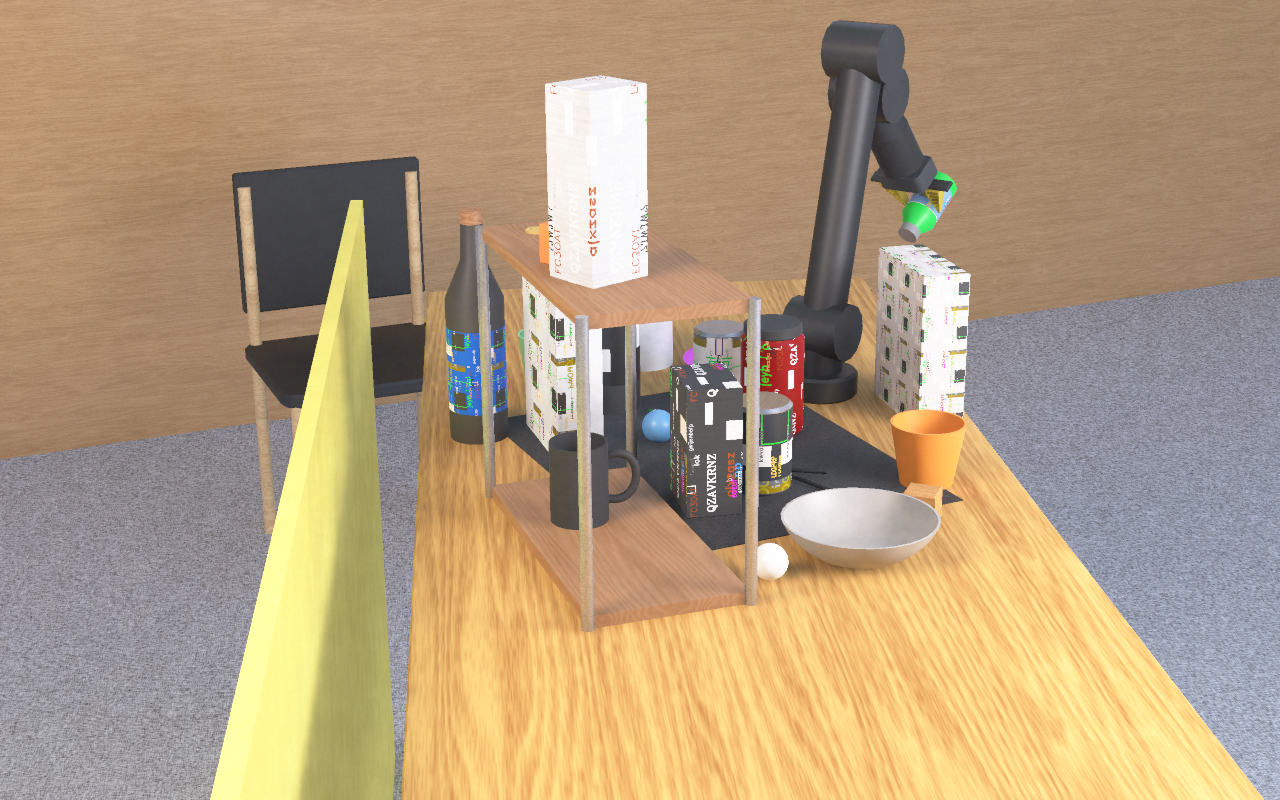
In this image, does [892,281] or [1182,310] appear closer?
[892,281]

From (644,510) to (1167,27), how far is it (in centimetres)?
430.0

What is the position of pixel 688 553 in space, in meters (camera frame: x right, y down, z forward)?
(0.053, 0.168, 2.053)

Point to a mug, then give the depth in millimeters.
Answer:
[568,479], 2099 millimeters

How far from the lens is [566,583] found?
1982 millimetres

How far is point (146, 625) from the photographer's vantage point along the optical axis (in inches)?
154.47

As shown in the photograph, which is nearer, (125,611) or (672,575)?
(672,575)

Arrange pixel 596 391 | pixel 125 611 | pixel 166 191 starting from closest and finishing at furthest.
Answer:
pixel 596 391 → pixel 125 611 → pixel 166 191

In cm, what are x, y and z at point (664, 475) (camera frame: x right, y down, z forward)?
(3.0, 9.3, 231.2)

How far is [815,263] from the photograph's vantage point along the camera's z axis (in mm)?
2540

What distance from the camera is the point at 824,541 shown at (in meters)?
2.107

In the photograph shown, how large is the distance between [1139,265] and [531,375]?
414.7cm

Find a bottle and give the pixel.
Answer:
(469, 343)

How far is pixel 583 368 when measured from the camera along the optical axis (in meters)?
1.811

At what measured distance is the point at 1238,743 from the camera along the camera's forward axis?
3421 millimetres

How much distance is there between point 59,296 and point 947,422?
3.126 meters

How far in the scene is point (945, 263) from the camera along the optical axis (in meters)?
2.449

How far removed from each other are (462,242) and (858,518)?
2.029 ft

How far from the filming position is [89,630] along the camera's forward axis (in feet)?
12.807
